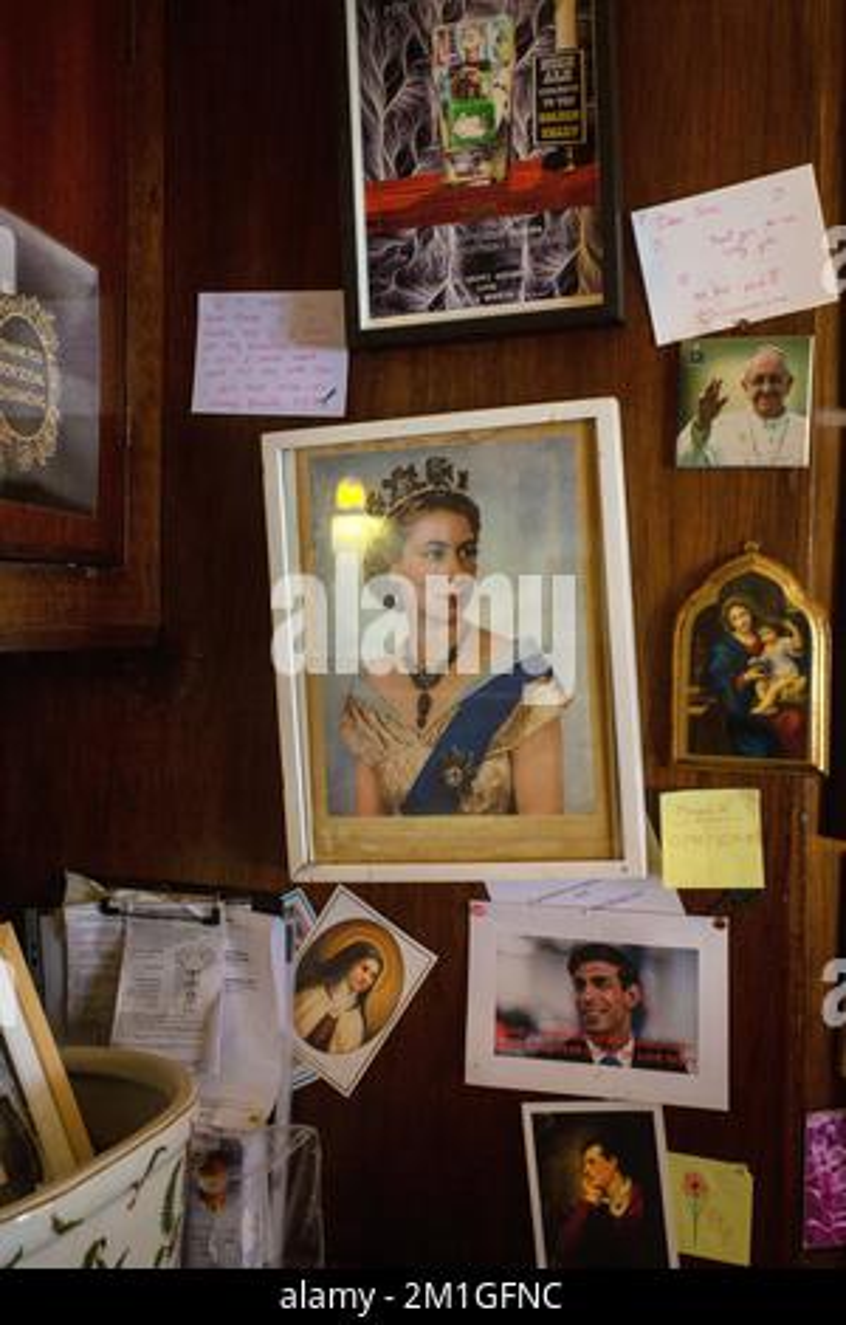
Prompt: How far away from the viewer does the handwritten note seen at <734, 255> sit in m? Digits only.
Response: 1.27

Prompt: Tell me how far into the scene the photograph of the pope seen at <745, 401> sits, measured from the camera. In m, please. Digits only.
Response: 1.27

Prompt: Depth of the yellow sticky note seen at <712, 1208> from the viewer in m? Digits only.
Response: 1.27

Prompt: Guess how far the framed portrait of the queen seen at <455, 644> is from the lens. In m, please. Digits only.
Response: 1.30

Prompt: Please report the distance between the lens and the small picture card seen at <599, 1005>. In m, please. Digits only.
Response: 1.30

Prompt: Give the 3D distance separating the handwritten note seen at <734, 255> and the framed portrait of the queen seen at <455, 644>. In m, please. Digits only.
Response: 0.36

